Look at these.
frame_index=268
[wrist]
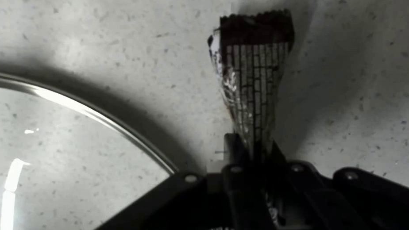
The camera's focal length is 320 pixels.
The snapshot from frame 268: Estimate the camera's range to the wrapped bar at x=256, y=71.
13.5 centimeters

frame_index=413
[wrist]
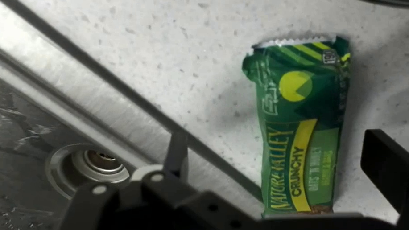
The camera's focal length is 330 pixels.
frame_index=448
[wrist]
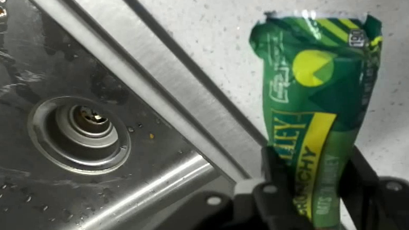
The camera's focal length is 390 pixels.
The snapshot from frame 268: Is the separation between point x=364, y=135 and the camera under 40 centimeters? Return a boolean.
true

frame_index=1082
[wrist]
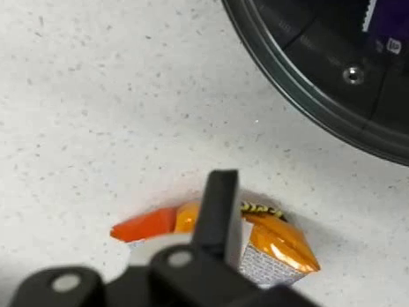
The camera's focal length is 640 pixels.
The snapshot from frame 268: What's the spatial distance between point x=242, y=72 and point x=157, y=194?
6.1 centimeters

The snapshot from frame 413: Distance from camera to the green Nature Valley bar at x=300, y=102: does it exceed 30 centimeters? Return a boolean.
false

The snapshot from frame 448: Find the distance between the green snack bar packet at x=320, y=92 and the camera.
12.5 centimeters

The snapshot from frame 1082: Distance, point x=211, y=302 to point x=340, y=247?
36.1 centimeters

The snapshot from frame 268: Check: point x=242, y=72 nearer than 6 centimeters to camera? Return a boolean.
false

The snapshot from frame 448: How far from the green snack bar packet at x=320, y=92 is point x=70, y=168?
44.6 centimeters

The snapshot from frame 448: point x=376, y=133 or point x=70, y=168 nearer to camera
point x=376, y=133

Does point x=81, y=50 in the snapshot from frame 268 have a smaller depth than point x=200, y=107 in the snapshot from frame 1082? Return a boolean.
true

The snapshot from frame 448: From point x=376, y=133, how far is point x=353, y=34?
18.3 centimeters

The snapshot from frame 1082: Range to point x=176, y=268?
11.3 centimeters

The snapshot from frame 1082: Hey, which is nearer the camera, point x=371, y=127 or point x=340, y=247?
point x=371, y=127

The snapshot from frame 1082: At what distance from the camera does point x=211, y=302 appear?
10.3 centimeters

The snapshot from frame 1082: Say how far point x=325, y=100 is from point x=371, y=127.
3.0 centimeters

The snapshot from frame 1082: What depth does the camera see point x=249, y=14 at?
28.6 centimeters

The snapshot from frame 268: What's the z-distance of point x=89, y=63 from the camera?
16.4 centimeters

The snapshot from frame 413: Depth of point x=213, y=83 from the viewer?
16.9 centimeters

